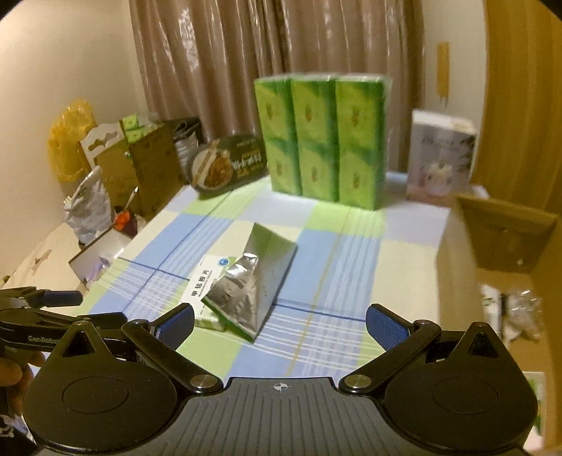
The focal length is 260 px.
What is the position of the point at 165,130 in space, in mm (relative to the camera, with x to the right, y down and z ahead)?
(-606, -602, 1211)

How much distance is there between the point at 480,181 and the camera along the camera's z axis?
54.2 centimetres

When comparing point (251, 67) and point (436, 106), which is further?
point (251, 67)

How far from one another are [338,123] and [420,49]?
3.580 ft

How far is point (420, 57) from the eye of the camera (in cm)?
94.2

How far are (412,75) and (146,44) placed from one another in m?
1.69

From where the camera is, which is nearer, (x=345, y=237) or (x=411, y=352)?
(x=411, y=352)

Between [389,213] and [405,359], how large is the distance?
0.48 m

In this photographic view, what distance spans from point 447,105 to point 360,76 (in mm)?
608

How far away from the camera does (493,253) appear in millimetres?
320

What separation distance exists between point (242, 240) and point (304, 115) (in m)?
0.26

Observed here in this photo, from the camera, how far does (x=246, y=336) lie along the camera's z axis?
325 millimetres

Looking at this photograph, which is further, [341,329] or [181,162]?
[181,162]

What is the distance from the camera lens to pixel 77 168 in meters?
1.11

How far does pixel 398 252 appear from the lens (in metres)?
0.41

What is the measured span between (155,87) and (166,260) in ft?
5.44

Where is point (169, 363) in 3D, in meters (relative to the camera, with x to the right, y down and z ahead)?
(-0.031, 0.033, 0.063)

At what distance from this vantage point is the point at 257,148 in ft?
2.05

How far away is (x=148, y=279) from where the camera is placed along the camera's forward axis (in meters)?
0.42

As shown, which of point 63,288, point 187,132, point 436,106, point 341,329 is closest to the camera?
point 341,329

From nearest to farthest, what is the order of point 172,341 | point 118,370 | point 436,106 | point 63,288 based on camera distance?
point 118,370 → point 172,341 → point 63,288 → point 436,106

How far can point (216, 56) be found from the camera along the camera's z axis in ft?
4.00

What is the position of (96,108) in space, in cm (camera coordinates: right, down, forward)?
(-118.7, -87.2, 122.0)
